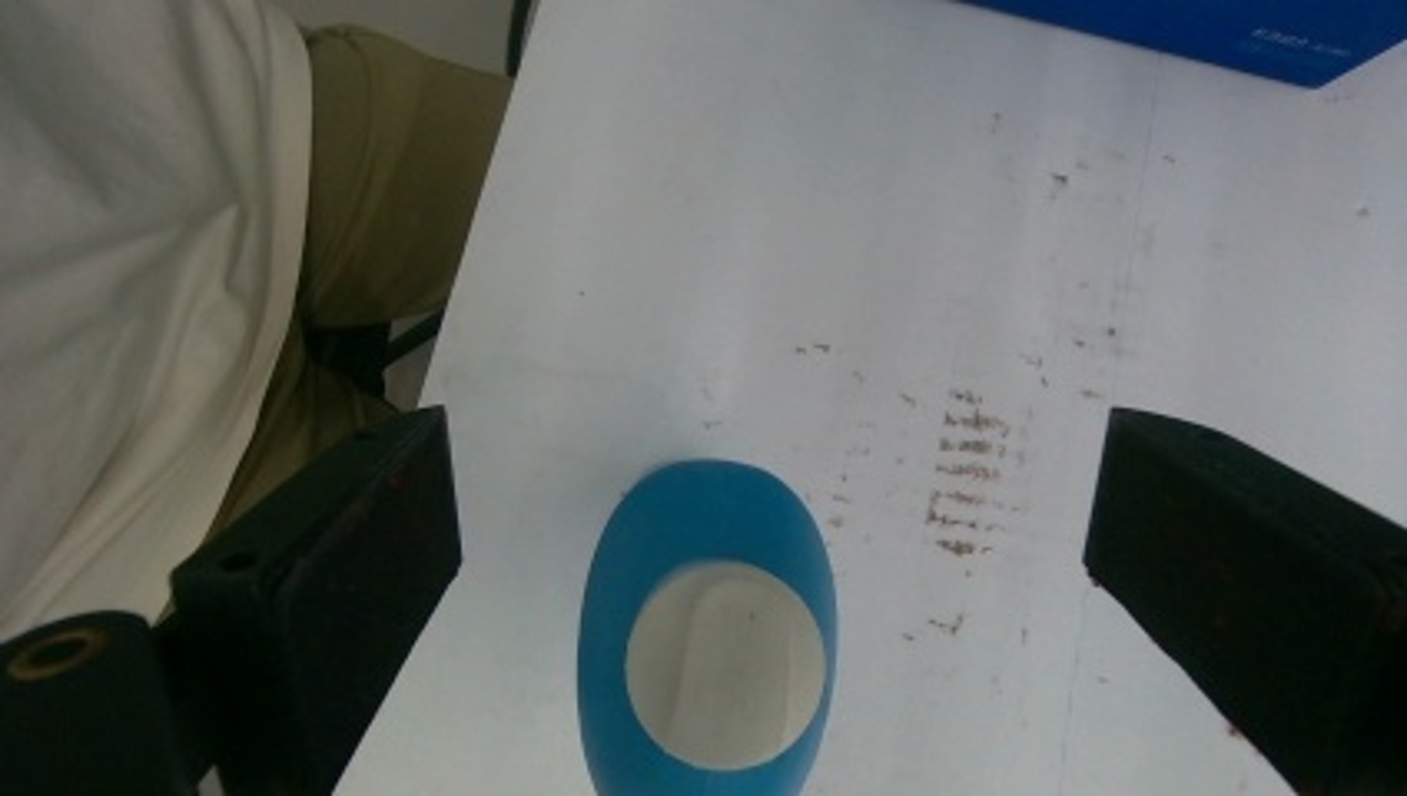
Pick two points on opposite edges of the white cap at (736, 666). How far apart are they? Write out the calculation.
Actual size ≈ 3.2 cm
Edge pixels: (628, 666), (824, 666)
Size in pixels = 824 − 628 = 196 px
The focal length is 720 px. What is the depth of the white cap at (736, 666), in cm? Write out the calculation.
Distance from the camera = focal length × actual size / size in pixels = 720 × 3.2 / 196 = 11.8 cm
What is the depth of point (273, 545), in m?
0.06
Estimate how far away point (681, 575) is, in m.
0.12
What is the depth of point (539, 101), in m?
0.33
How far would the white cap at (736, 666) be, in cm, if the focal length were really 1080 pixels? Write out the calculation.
Distance from the camera = focal length × actual size / size in pixels = 1080 × 3.2 / 196 = 17.6 cm
